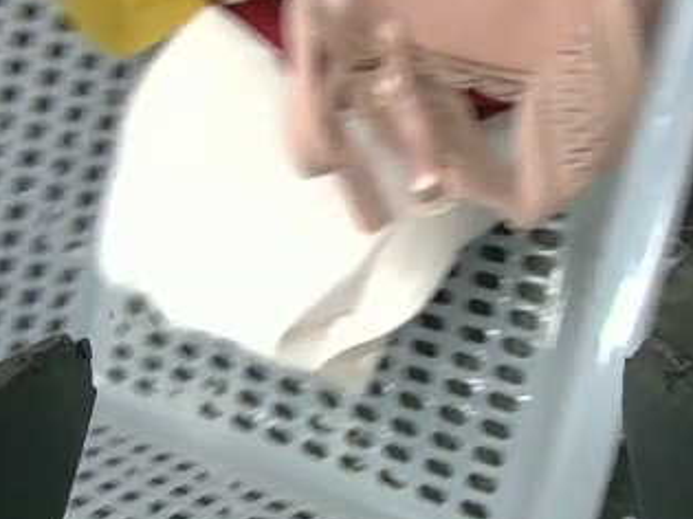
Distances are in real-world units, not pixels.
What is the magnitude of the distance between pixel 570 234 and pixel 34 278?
0.205m

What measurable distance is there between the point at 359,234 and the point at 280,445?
109 mm

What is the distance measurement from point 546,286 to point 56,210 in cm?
19.0

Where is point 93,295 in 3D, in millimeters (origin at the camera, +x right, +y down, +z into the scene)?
(-101, 15, 390)

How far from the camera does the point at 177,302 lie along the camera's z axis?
31.0 centimetres

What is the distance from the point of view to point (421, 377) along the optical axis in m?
0.338

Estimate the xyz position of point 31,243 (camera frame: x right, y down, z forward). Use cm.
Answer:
(-12.0, -0.6, 37.1)

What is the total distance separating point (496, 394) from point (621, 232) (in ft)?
0.407

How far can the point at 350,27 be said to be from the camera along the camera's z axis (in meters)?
0.249

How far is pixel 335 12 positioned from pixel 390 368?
5.46 inches

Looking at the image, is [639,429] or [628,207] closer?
[639,429]

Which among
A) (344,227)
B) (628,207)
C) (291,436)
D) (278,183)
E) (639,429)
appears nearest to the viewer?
(639,429)

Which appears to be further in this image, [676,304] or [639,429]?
[676,304]

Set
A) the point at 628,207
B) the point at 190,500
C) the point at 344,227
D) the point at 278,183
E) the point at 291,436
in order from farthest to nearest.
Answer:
1. the point at 291,436
2. the point at 190,500
3. the point at 278,183
4. the point at 344,227
5. the point at 628,207

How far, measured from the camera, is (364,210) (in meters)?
0.278

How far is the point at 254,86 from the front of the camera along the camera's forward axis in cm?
33.0

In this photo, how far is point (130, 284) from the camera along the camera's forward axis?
32.6 centimetres

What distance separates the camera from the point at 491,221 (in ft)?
1.015

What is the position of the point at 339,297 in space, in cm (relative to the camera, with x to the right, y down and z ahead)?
(-0.2, 1.1, 27.8)

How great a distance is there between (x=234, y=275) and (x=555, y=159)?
0.365 ft

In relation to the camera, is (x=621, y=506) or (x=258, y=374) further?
(x=258, y=374)

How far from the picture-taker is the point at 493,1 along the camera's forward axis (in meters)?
0.251

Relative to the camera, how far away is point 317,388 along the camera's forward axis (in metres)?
0.350
